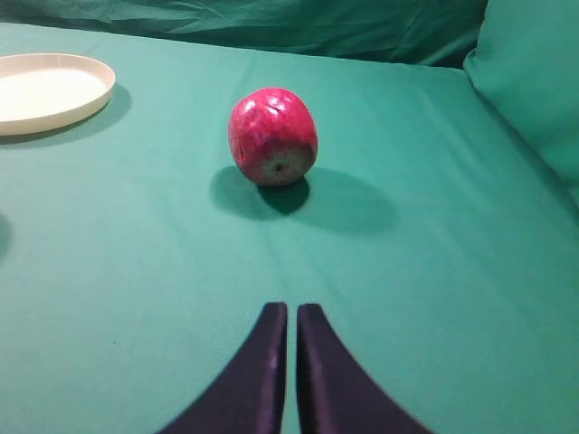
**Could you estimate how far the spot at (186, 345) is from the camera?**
I'd say 266 millimeters.

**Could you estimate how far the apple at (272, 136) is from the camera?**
I'd say 355 millimeters.

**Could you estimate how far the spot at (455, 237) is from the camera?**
I'd say 358 millimeters.

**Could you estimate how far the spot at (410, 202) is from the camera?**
I'd say 391 millimeters.

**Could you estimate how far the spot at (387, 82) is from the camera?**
I'd say 602 millimeters.

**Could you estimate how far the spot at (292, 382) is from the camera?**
I'd say 254 millimeters.

